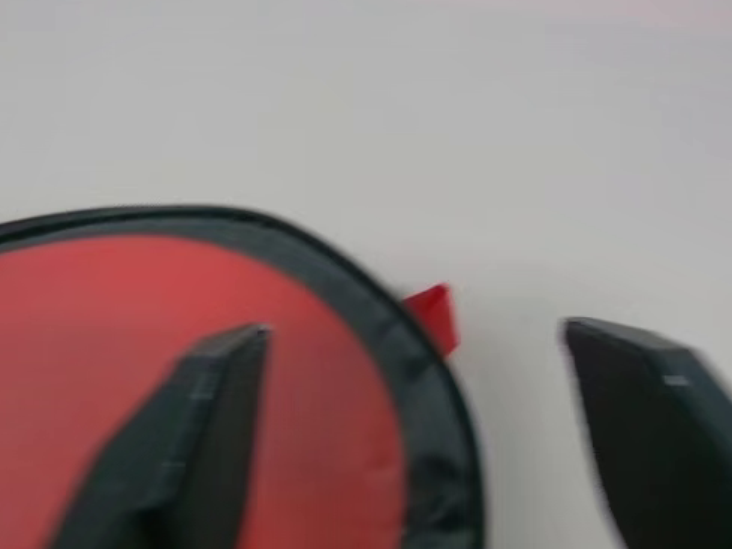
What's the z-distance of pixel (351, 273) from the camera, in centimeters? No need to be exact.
18
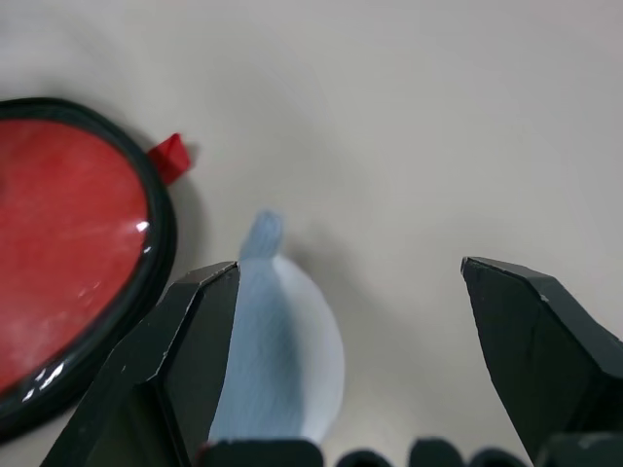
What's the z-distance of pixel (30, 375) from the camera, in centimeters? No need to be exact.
18
